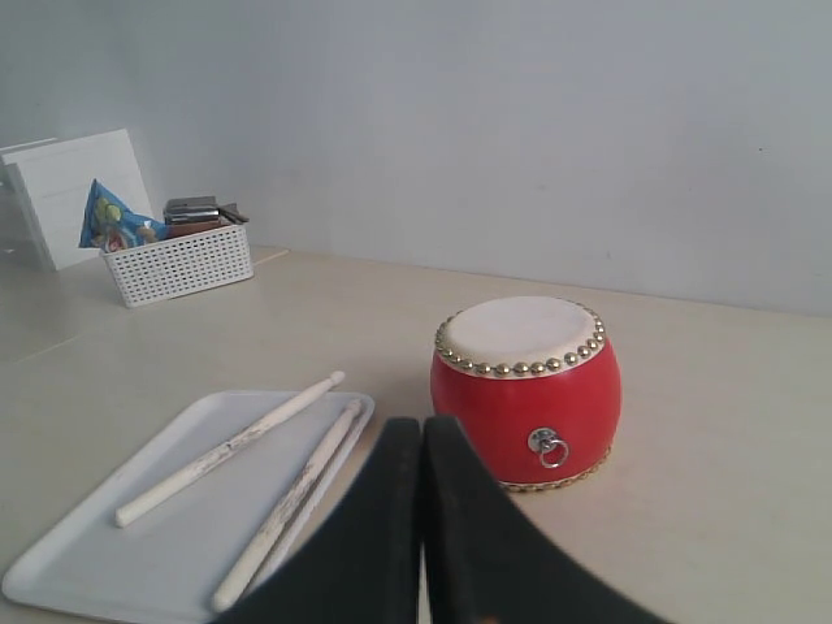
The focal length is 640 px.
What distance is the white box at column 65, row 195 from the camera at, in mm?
1320 mm.
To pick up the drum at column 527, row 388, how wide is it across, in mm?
132 mm.
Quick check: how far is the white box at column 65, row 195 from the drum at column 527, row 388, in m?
1.226 m.
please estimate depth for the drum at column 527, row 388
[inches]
16.2 in.
